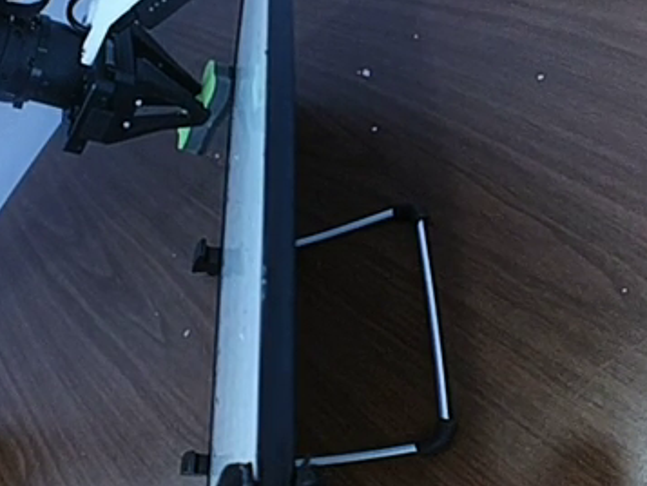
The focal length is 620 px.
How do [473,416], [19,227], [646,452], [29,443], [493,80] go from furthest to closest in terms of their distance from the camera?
[19,227], [29,443], [493,80], [473,416], [646,452]

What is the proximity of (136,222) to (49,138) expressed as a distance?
31.0 centimetres

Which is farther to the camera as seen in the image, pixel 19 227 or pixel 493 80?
pixel 19 227

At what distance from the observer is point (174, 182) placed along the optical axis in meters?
0.524

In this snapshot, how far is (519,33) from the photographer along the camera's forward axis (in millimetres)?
407

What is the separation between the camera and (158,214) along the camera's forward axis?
51.6cm

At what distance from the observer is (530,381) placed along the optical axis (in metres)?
0.316

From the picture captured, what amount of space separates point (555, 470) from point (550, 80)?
0.791 feet

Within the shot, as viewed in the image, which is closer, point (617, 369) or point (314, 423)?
point (617, 369)

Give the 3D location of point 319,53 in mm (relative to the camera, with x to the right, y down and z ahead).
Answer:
(-2, -158, 498)

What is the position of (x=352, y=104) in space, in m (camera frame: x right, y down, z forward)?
(0.023, -0.104, 0.457)

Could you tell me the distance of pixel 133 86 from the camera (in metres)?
0.372

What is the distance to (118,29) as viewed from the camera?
357mm

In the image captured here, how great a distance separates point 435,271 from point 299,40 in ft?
0.850

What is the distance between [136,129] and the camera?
41.5 cm

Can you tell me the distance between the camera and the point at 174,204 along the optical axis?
0.512m

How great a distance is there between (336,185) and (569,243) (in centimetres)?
17.1

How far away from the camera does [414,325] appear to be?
0.364 m

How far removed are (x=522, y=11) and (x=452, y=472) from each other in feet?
1.029

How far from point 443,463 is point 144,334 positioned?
25.7cm

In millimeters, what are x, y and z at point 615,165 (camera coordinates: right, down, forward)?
(174, -41, 336)

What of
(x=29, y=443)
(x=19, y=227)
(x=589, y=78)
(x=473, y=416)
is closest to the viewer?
(x=473, y=416)

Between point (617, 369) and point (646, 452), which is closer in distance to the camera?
point (646, 452)
